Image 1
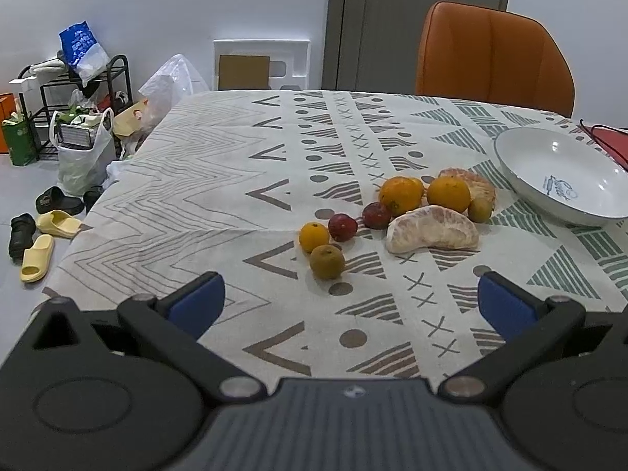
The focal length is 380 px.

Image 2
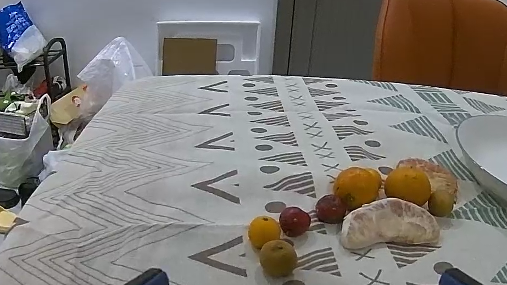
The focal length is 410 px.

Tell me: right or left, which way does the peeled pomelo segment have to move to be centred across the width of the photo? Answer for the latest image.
left
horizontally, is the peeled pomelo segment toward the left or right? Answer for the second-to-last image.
right
